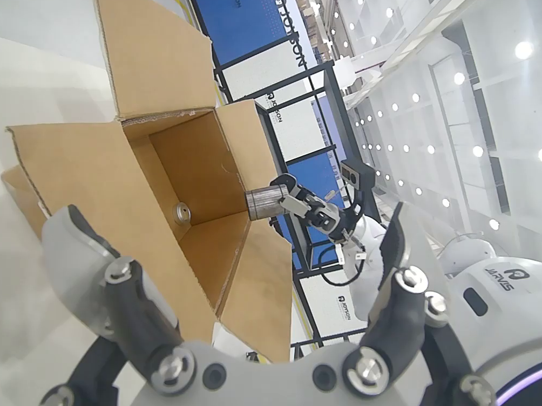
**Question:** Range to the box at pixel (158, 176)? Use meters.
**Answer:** Approx. 0.526 m.

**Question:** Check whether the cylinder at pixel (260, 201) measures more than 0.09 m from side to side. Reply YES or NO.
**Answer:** NO.

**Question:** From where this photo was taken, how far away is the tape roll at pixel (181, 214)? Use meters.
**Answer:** Approx. 0.550 m.

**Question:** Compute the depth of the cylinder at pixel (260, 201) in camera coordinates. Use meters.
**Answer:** Approx. 0.415 m.

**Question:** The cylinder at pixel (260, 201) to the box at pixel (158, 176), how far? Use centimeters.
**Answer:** Approx. 24.5 cm.

